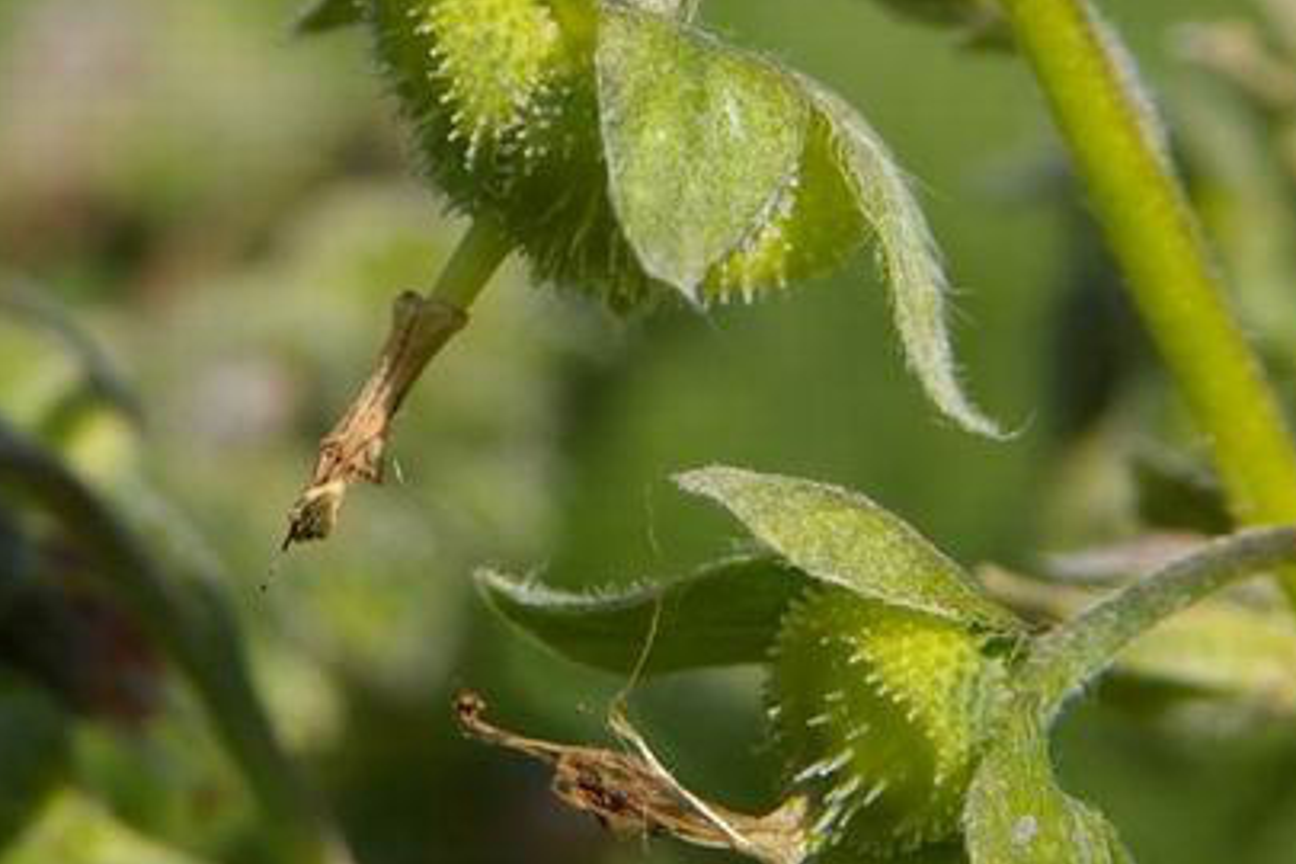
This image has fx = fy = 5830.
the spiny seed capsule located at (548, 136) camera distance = 5 in
